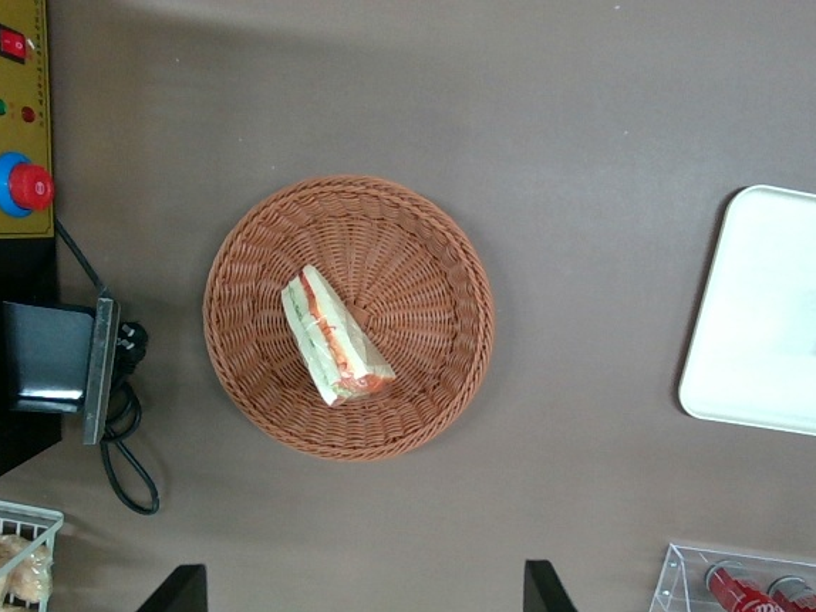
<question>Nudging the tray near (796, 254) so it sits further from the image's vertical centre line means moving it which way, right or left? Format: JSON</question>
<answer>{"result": "right"}</answer>
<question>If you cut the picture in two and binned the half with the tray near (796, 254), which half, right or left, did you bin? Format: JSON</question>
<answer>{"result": "right"}</answer>
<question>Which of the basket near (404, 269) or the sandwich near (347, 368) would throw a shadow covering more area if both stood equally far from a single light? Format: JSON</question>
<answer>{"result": "the basket"}</answer>
